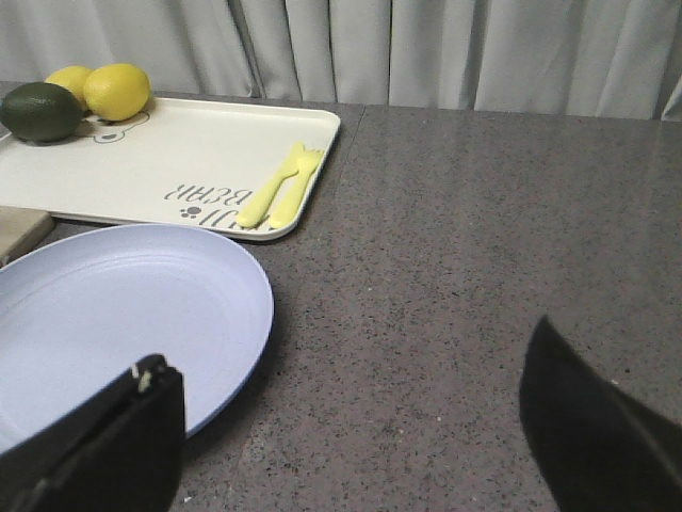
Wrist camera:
**how far is the plate at (100, 299) off the gripper centerline, left or right?
A. left 189 mm
B. right 189 mm**
A

**Does the TCP fall short of the plate at (100, 299) after 500 mm along its heading?
A. Yes
B. No**
B

